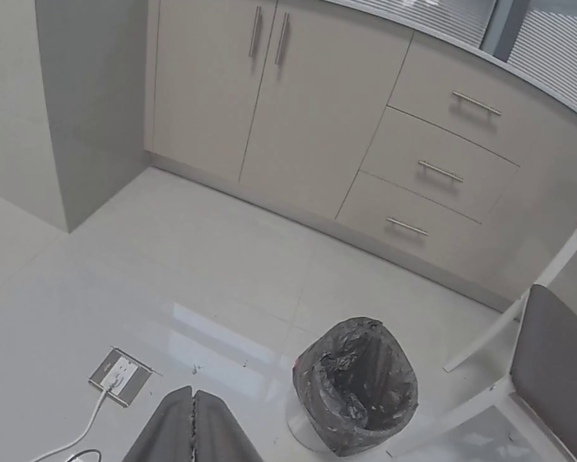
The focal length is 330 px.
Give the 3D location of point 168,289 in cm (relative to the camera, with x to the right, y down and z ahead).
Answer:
(-34.8, 17.5, 91.1)

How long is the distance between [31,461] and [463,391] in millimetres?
1210

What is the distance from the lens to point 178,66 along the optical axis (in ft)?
3.18

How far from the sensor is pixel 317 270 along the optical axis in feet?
3.86

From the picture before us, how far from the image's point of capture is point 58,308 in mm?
730

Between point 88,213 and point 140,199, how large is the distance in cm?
22.2

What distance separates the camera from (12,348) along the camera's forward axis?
59.8cm

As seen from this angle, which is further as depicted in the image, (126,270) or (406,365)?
(126,270)

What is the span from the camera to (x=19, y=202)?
2.915ft

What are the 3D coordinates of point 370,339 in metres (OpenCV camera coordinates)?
(0.186, 0.233, 0.719)

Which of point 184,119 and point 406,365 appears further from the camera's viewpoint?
point 184,119

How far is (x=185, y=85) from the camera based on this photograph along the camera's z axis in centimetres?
100.9

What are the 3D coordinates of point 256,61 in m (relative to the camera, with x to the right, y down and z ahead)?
(-0.076, -0.510, 0.923)

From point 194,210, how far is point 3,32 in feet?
2.83

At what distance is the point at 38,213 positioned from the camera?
2.928ft

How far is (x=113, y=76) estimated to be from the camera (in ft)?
2.75

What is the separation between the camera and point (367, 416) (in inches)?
25.56

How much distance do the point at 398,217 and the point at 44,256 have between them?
1.17 metres

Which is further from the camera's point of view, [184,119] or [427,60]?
[184,119]

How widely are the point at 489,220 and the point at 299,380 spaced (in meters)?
0.84

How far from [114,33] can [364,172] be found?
34.38 inches
